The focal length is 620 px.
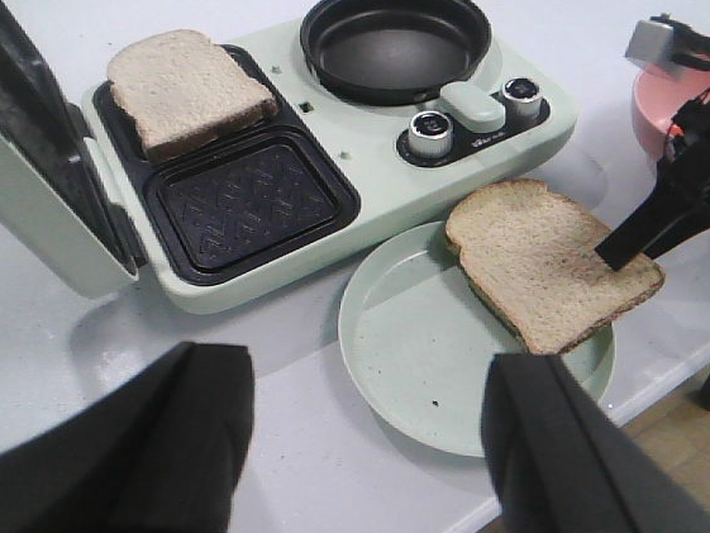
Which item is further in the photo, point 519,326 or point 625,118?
point 625,118

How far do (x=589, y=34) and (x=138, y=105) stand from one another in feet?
1.509

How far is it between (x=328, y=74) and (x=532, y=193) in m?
0.188

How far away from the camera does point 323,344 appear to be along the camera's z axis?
440 millimetres

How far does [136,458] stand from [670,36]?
1.223 ft

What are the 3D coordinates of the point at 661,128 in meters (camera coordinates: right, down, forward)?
(0.237, -0.107, 0.477)

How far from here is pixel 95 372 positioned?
43.7cm

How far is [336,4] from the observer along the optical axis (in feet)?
1.878

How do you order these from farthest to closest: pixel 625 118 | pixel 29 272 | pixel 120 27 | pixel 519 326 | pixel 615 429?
pixel 120 27
pixel 625 118
pixel 29 272
pixel 519 326
pixel 615 429

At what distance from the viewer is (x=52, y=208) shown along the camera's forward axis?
299 millimetres

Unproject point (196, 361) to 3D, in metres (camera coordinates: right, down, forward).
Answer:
(-0.028, 0.017, 0.112)

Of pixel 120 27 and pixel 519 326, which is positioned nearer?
pixel 519 326

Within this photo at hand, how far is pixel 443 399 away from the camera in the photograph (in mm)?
407

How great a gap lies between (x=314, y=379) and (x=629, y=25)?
515 mm

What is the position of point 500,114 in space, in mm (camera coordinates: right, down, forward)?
(102, -106, 432)

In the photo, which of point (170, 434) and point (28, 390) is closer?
point (170, 434)

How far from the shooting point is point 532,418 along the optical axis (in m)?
0.095

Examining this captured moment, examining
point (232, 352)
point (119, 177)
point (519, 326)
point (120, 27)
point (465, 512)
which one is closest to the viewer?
point (232, 352)

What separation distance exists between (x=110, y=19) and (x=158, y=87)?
0.263 meters

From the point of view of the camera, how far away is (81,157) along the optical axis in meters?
0.420

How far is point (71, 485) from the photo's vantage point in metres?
0.074

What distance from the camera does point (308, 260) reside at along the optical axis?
0.426 meters

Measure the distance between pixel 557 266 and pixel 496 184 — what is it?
0.272 ft
